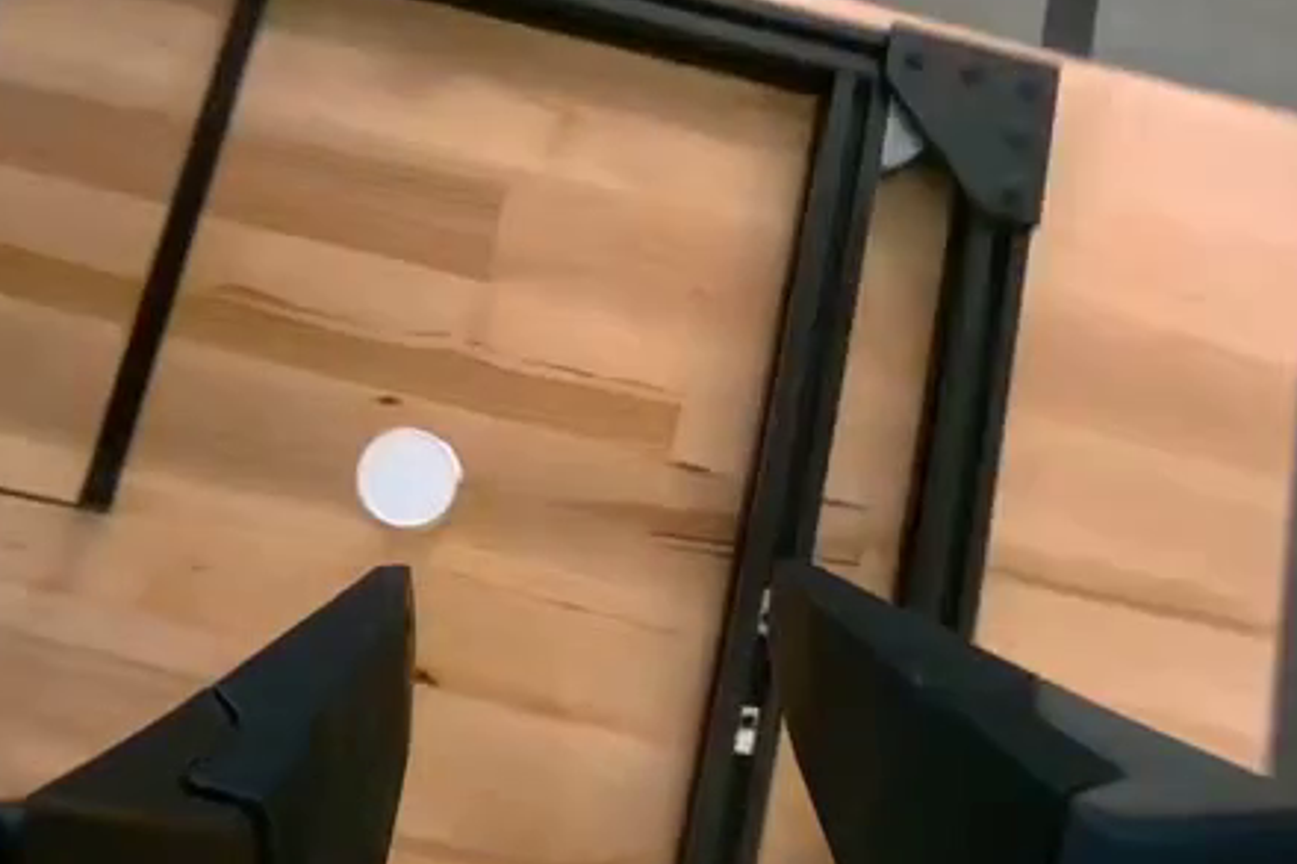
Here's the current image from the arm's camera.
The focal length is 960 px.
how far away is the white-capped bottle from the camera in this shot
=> Roughly 31.6 cm.
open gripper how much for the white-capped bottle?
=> Roughly 3.4 cm.
